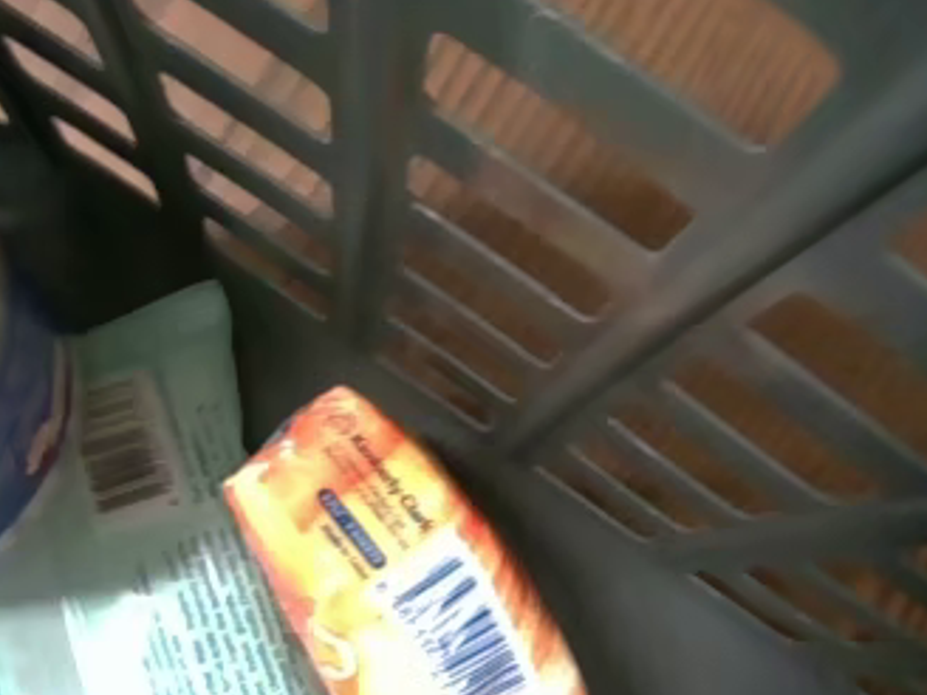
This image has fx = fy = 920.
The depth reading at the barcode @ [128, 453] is 16.4 centimetres.
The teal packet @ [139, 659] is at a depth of 15.7 centimetres.
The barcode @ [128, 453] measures 1.4 centimetres across.
